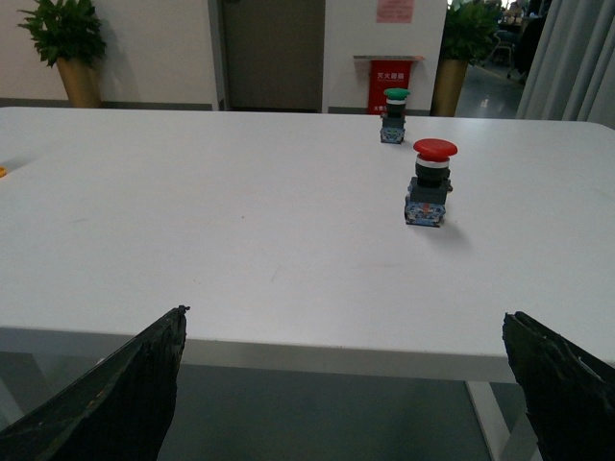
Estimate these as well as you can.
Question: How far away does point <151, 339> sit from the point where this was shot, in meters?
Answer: 0.082 meters

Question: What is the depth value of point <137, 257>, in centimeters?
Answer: 31.7 centimeters

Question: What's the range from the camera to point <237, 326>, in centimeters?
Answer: 25.1 centimeters

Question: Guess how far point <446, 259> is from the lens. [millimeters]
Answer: 316 millimeters

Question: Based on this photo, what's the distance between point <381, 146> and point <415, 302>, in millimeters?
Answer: 344 millimeters

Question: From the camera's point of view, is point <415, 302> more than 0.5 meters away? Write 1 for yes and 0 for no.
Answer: 0

